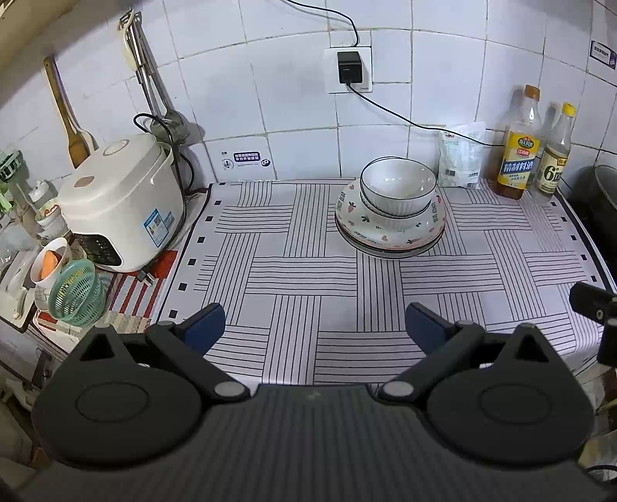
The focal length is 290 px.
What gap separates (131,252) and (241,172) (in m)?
0.315

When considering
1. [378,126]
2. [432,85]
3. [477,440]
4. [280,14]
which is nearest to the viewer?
[477,440]

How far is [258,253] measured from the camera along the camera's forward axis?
20.50 inches

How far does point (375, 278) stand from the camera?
452 millimetres

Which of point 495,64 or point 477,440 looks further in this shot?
point 495,64

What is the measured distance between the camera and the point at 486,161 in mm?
567

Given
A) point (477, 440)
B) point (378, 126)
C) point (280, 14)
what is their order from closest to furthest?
point (477, 440), point (280, 14), point (378, 126)

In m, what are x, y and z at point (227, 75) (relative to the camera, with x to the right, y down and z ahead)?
(-0.162, -0.317, 0.482)

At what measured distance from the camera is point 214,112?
0.544 metres

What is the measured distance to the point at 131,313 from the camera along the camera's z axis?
456mm

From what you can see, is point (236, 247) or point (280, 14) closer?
point (280, 14)

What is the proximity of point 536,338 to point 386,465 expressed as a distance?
0.217 ft

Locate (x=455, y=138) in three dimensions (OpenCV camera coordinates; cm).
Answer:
(29.3, -20.2, 50.7)

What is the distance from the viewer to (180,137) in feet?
1.748

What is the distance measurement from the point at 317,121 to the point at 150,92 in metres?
0.365

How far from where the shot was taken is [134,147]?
18.35 inches

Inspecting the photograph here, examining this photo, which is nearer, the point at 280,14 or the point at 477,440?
the point at 477,440

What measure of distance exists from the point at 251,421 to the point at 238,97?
0.583 metres

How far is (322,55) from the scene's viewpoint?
1.467 feet

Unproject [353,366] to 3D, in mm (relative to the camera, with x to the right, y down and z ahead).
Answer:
(58, 173, 360)

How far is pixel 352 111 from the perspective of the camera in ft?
1.735

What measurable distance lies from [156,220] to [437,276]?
516 mm

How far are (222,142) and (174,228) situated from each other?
0.216 meters
